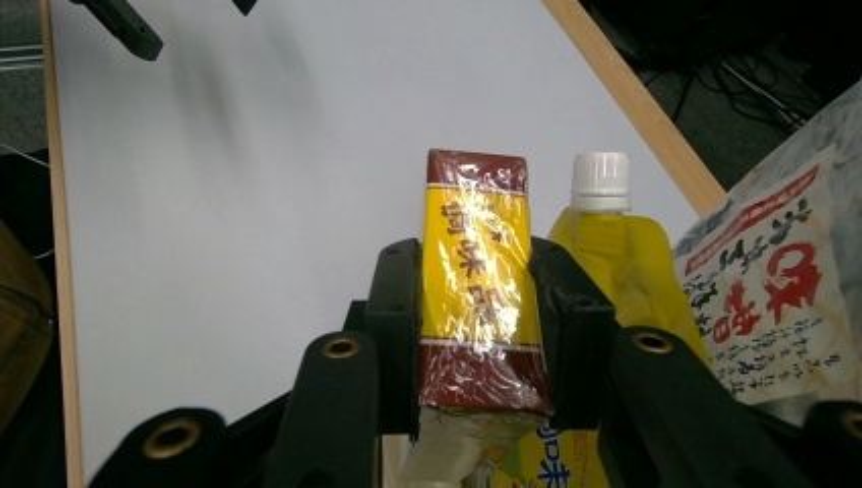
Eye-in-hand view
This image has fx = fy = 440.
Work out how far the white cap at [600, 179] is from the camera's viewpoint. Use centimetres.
approximately 15.2 centimetres

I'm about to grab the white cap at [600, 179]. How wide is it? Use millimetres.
approximately 17 millimetres

